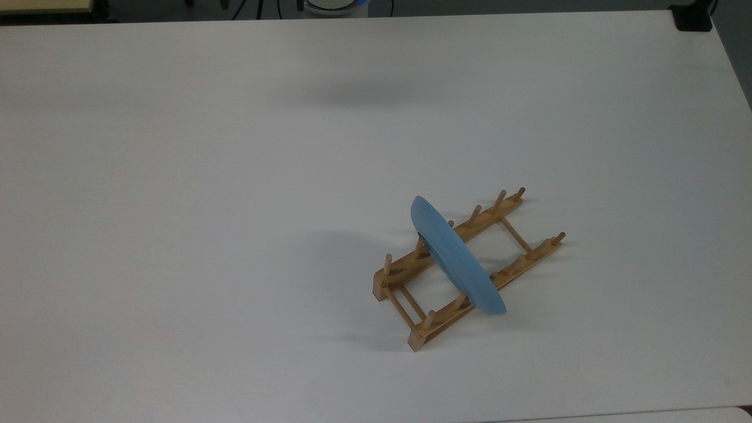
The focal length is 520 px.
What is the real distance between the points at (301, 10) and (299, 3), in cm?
0.9
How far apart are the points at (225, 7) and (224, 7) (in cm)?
0.2
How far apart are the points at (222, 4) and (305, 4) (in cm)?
10.1
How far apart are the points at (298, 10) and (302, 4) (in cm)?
0.9
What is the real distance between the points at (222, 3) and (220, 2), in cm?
0.2
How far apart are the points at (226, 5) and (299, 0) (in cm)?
9.2
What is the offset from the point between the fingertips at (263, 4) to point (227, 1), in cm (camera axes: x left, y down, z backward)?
4.3, -0.3, 0.4
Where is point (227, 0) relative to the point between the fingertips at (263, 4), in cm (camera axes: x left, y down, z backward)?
4.3, -0.4, 0.4
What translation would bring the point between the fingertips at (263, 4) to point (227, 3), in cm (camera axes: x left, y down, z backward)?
4.4, 0.0, 0.4
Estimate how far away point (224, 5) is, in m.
0.636
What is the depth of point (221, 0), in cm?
62.9
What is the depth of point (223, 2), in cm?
63.2
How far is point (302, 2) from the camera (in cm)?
63.6
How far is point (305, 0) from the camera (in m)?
0.634
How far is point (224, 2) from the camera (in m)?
0.632
